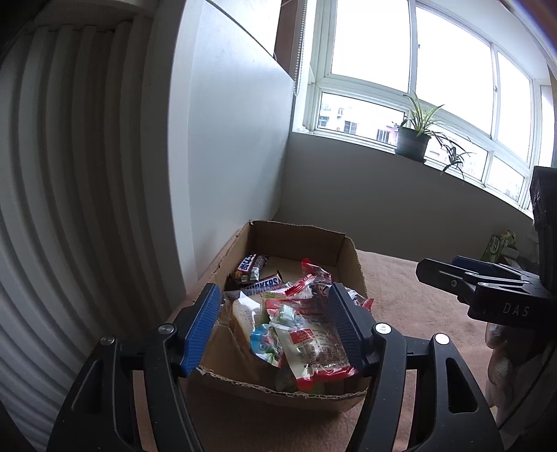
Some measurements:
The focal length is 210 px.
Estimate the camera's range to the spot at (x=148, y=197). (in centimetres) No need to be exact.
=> 20cm.
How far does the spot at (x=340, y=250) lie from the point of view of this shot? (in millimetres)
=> 340mm.
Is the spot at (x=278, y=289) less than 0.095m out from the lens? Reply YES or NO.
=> NO.
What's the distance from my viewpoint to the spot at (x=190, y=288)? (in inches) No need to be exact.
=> 11in.
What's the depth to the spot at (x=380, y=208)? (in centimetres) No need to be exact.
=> 78cm.
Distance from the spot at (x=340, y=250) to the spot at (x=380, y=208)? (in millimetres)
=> 559mm.
